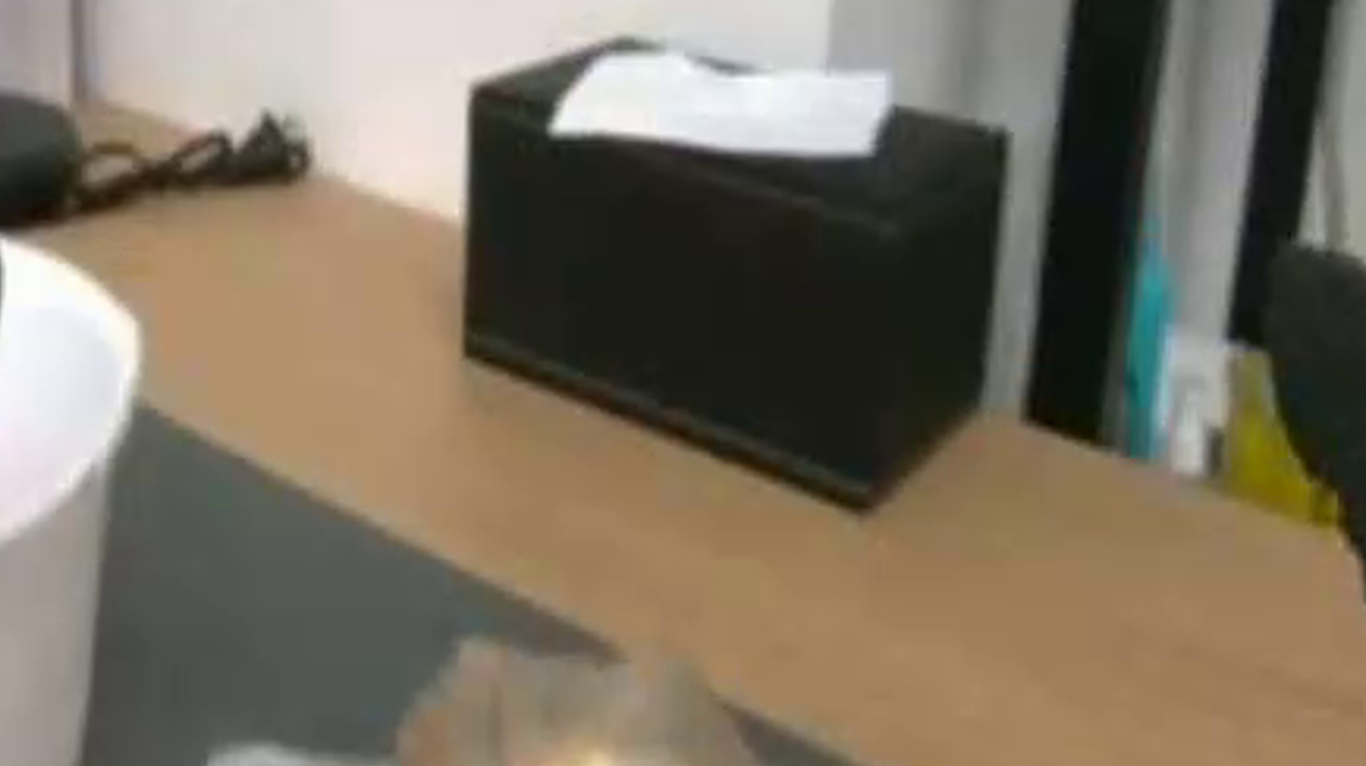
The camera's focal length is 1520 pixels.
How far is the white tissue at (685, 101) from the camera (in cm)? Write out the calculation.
True size ≈ 13.0 cm
Opposite edges: (569, 90), (885, 120)
Apparent size = sqrt((885 - 569)^2 + (120 - 90)^2) = 317 px
Depth = focal length * true size / apparent size = 1520 * 13.0 / 317 = 62.3 cm
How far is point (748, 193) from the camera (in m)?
0.582
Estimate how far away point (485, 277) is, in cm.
67.5
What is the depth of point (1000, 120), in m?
0.887
